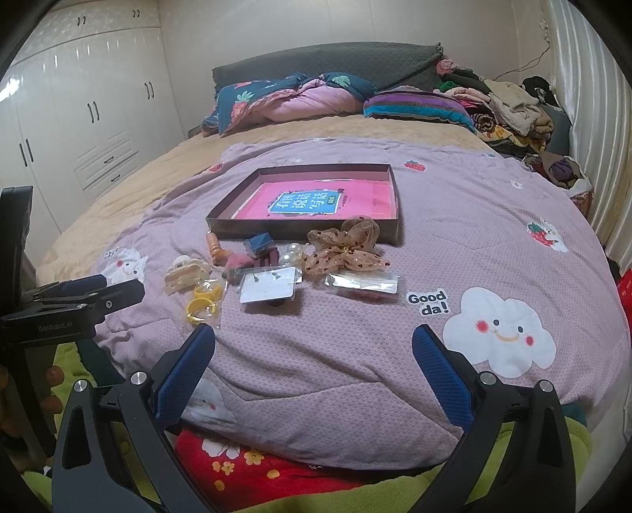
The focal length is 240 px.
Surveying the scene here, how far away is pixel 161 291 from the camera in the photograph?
310 mm

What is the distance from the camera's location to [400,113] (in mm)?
1058

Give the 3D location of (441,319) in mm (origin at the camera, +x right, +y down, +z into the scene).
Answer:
(133, 63, 223)

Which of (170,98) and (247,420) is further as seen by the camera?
(170,98)

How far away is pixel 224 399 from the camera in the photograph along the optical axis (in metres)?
0.22

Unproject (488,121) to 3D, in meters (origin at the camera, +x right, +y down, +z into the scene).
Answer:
(1.196, -0.943, 1.131)

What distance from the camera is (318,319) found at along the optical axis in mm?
249

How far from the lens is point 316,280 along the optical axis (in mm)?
292

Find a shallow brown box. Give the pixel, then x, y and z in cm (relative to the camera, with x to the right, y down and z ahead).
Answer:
(304, 229), at (-1.3, -4.2, 34.0)

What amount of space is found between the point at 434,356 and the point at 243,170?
2.107ft

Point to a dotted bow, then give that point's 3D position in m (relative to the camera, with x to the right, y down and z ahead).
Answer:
(348, 247), at (0.043, -0.015, 0.300)

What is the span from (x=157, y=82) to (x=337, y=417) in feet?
10.69

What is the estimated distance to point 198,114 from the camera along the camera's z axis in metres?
2.26

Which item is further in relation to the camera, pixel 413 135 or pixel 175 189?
pixel 413 135

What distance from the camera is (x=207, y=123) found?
1.43 meters

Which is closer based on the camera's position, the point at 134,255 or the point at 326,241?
the point at 326,241

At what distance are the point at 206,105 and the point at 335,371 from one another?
2990 millimetres

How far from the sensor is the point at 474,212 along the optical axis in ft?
1.18

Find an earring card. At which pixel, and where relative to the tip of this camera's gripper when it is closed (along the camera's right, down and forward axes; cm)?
[271, 289], offset (-4.7, -0.4, 13.0)

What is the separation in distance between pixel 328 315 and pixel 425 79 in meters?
2.22
